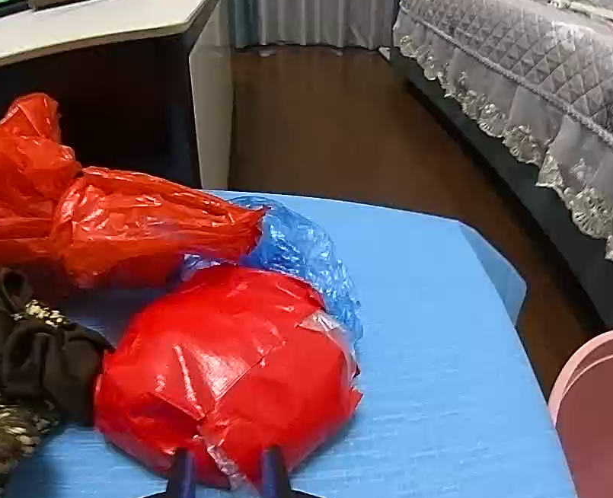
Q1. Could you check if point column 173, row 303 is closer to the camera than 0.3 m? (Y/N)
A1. Y.

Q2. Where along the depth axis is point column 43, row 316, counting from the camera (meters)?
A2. 0.139 m.

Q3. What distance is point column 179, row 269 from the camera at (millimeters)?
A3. 161 mm.

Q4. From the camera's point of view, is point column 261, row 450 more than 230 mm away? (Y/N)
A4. N.

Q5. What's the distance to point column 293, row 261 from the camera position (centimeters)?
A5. 17.0 cm.

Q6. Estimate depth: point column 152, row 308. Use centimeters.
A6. 14.8 cm.

